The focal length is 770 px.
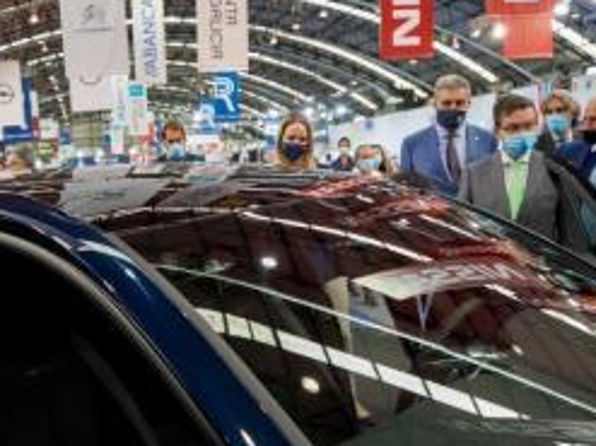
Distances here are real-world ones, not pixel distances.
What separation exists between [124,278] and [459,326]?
60 centimetres

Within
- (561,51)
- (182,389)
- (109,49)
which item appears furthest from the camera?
(561,51)

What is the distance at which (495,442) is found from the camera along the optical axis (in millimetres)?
1183

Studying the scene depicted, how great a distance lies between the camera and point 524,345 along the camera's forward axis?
1.42m

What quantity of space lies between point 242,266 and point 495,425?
1.52 ft

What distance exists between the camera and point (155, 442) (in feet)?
4.68

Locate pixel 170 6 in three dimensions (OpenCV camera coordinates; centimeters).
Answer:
(-583, -968, 3491)

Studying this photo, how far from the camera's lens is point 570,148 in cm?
570

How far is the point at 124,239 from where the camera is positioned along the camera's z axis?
126 centimetres

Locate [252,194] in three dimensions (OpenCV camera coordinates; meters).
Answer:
(-0.10, -0.06, 1.65)

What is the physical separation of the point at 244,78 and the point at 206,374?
50.2 m

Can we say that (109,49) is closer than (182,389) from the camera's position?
No

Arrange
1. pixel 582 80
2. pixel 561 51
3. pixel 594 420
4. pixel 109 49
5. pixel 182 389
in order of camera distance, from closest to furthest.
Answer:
1. pixel 182 389
2. pixel 594 420
3. pixel 109 49
4. pixel 582 80
5. pixel 561 51

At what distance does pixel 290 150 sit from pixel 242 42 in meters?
5.94

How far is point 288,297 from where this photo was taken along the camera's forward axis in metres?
1.29

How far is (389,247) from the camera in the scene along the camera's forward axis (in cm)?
152

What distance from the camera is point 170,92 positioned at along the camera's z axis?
175 ft

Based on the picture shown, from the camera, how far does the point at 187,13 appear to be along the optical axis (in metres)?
36.3

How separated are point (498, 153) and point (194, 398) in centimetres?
377

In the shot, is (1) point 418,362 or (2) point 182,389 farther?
(1) point 418,362

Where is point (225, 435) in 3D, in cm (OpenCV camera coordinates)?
(-9, 27, 97)

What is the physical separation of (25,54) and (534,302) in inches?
1588

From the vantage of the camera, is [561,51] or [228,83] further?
[561,51]
